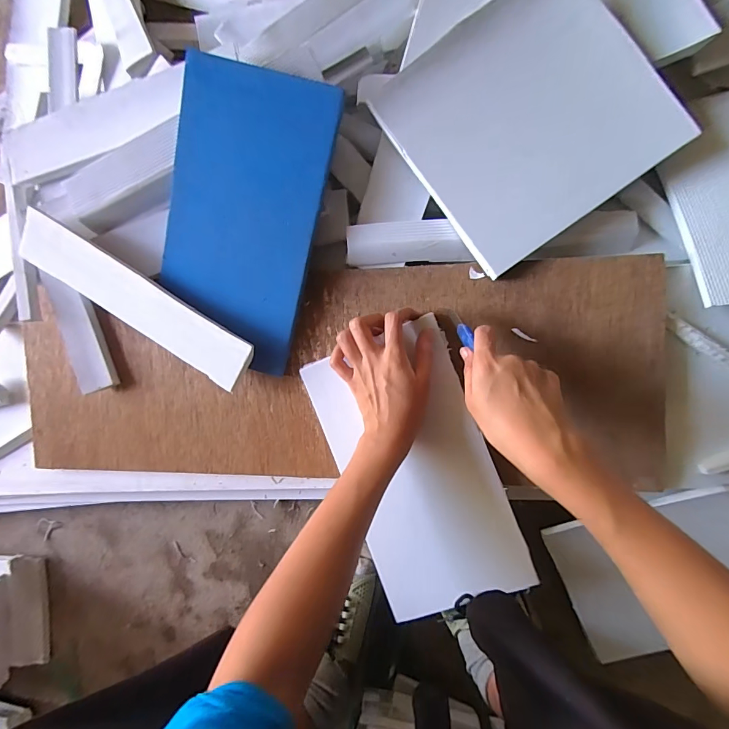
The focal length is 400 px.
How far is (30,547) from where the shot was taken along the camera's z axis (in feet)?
1.91

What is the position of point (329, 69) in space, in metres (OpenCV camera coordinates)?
(-0.035, -0.300, 0.404)

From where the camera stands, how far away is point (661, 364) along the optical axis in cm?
37.2

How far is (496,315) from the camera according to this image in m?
0.40

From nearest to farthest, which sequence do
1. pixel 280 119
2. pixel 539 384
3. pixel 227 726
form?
pixel 227 726 < pixel 539 384 < pixel 280 119

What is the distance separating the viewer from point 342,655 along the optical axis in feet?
1.43

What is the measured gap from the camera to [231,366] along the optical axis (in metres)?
0.41

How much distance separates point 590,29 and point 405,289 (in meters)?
0.29

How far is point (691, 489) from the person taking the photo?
14.99 inches

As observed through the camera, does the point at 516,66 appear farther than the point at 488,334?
Yes

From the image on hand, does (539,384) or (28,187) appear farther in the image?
(28,187)

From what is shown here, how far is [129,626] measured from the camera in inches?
22.38

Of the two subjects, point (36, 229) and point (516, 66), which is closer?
point (516, 66)

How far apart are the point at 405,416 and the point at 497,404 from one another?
0.09m

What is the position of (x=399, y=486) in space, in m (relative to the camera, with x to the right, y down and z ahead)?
(0.037, 0.128, 0.417)

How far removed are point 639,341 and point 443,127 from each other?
27.9 cm

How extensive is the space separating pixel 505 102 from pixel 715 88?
0.725ft

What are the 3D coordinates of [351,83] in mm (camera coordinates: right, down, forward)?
(-13, -296, 418)

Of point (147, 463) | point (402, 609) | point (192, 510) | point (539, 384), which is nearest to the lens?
point (539, 384)

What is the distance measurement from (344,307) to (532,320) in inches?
7.54

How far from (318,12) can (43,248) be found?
0.38m

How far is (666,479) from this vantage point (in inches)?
14.96

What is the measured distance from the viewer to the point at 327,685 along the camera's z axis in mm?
423
